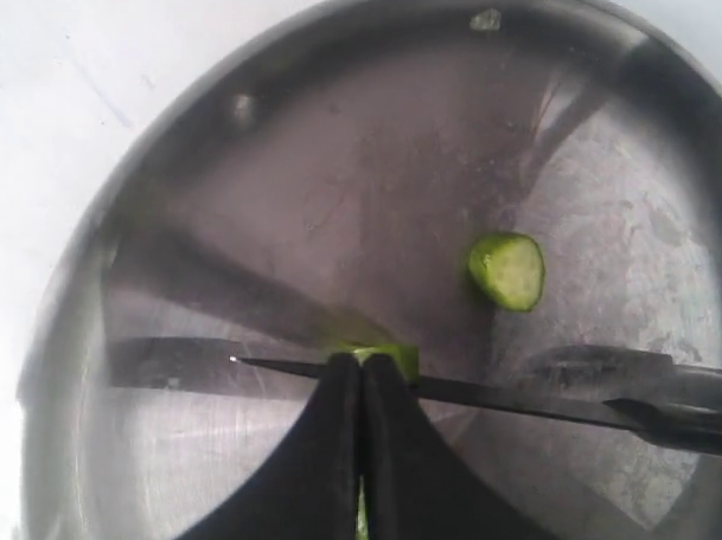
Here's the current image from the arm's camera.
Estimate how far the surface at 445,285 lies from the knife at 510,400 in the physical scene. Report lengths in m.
That's roughly 0.043 m.
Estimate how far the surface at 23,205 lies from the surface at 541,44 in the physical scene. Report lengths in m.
That's roughly 0.151 m.
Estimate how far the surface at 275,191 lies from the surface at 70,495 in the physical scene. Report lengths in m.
That's roughly 0.091 m.
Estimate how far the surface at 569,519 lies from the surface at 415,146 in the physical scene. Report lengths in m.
That's roughly 0.133 m.
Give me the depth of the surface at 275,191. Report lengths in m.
Around 0.157 m.
